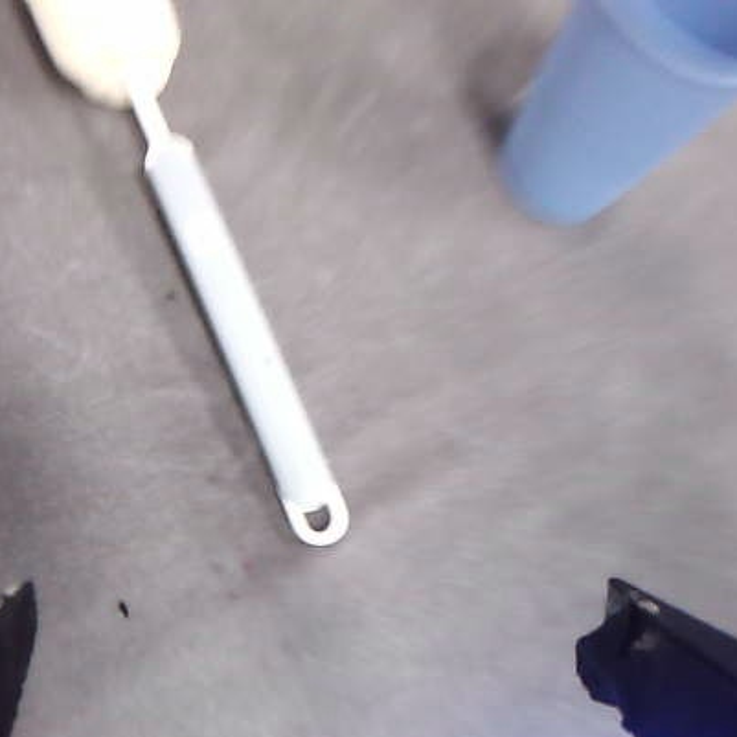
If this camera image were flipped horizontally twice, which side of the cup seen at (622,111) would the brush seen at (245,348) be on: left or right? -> left
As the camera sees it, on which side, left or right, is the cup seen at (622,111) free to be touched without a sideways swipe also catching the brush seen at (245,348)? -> right
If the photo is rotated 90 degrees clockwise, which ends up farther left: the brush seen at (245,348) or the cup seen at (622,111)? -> the brush
